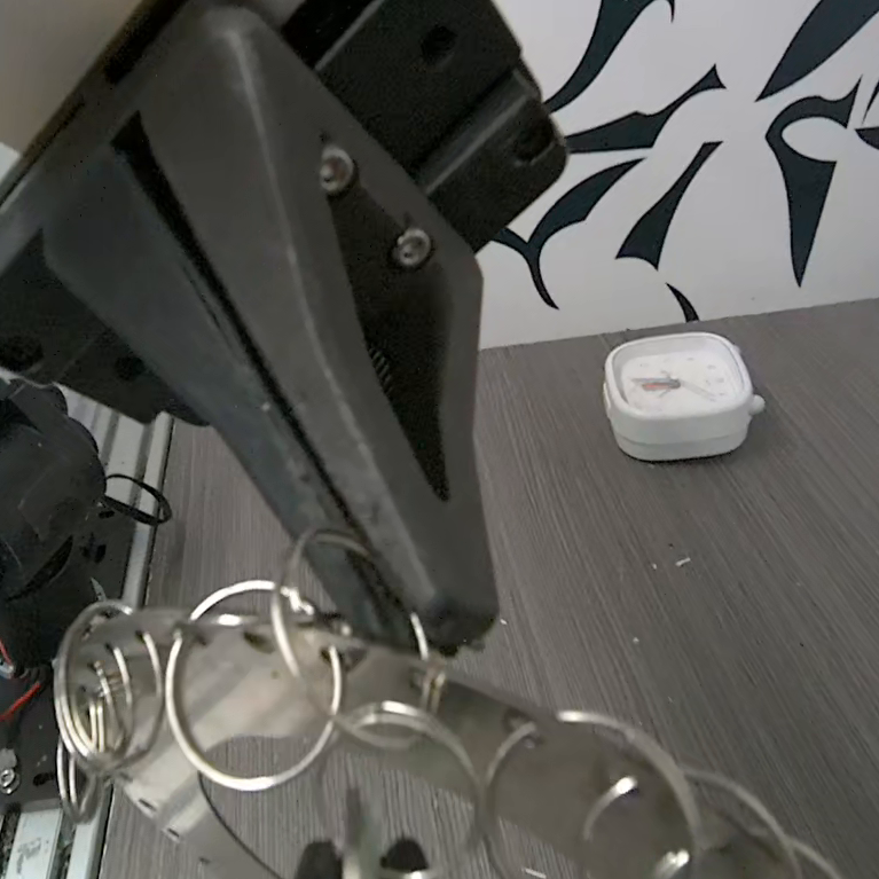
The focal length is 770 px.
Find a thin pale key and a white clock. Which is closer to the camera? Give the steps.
Thin pale key: pixel (354, 876), depth ≈ 8.3 cm
White clock: pixel (679, 398), depth ≈ 52.6 cm
Depths: 8.3 < 52.6
Answer: thin pale key
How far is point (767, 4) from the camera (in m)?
0.590
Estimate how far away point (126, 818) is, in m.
0.378
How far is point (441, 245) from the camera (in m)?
0.135
